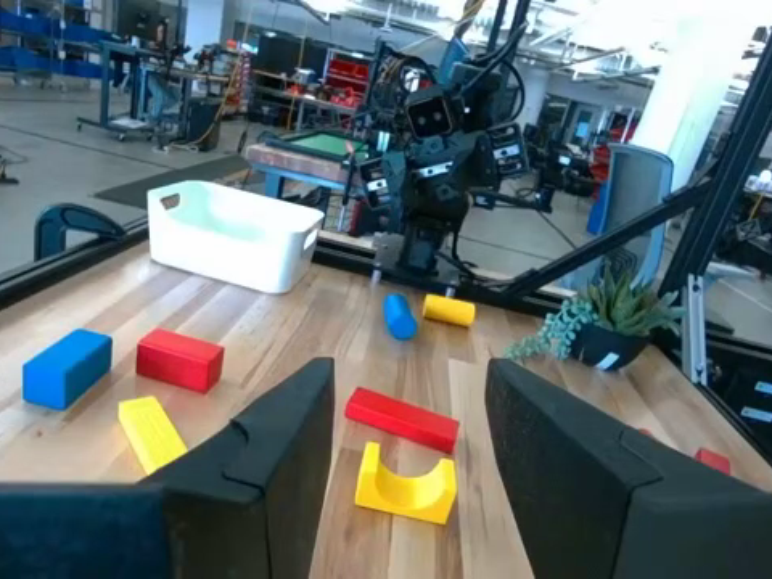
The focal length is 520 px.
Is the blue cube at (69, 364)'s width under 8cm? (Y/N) Y
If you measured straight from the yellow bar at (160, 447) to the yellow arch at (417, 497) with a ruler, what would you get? approximately 17cm
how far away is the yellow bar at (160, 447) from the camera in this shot approximately 33cm
